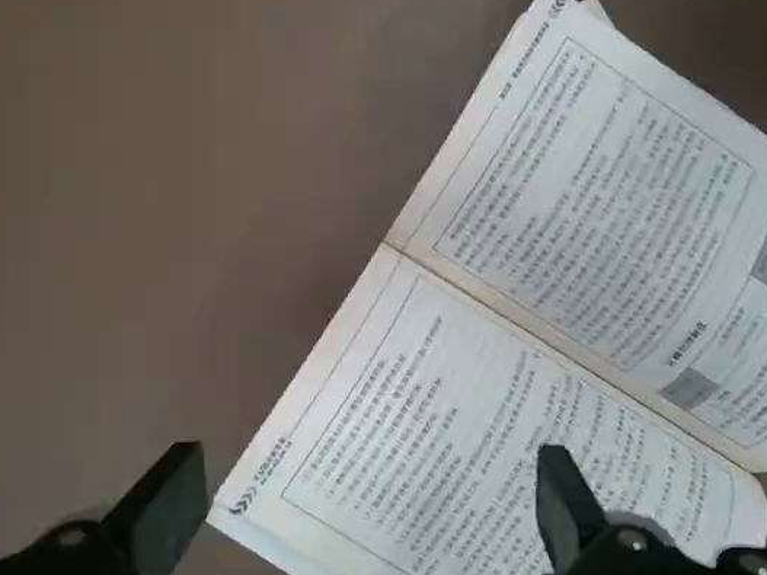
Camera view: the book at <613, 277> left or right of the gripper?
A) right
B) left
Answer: A
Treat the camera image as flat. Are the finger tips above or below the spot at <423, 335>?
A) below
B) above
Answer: A
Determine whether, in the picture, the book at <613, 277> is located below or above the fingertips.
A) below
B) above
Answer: B
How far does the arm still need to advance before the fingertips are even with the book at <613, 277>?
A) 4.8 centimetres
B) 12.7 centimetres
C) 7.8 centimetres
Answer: B
